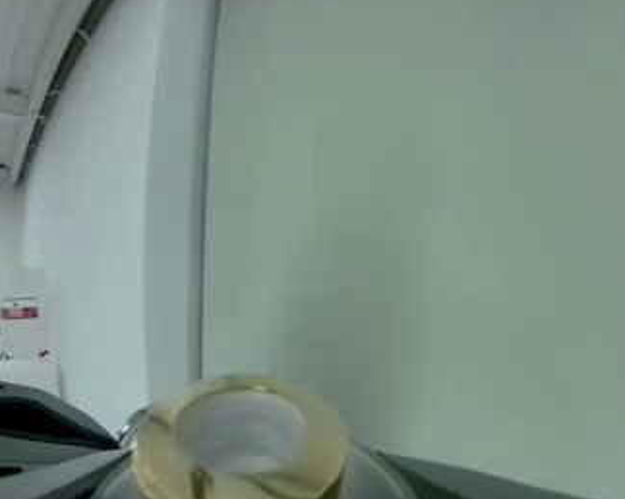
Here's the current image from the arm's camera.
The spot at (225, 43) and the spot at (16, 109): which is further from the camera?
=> The spot at (16, 109).
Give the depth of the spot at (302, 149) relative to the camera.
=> 57.3 cm.
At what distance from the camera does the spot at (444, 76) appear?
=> 45.0 cm.
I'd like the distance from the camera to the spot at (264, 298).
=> 57.6 cm.
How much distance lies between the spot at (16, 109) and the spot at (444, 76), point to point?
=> 280.0 cm.
